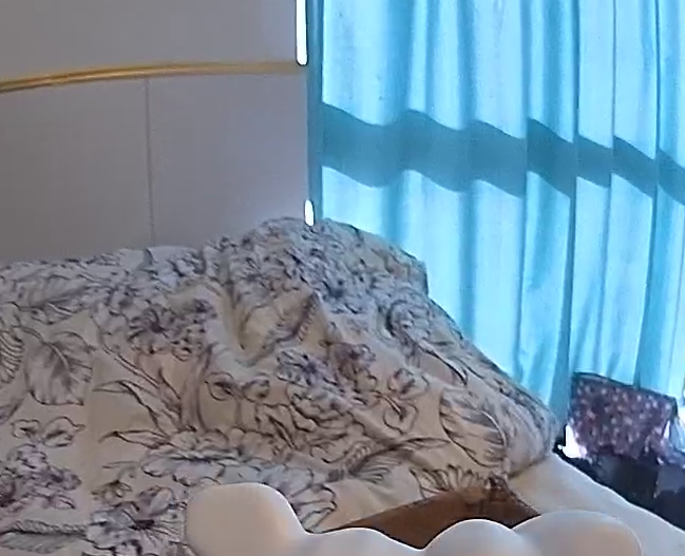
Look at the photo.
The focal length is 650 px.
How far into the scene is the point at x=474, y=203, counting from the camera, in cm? approximately 165.0 cm
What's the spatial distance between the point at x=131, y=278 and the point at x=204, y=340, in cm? approximately 16.4 cm
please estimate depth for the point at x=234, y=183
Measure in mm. approximately 1317 mm
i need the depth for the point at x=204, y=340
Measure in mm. approximately 741 mm
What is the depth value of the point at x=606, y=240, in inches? approximately 75.9 in
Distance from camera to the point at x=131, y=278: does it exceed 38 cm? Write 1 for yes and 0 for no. 1
